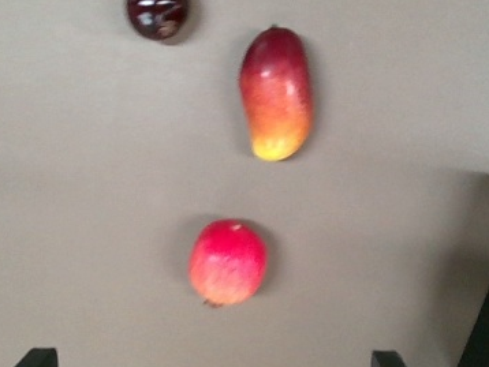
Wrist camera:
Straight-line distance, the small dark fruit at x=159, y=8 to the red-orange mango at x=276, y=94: 134 mm.
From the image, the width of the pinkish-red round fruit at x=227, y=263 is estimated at 73 mm.
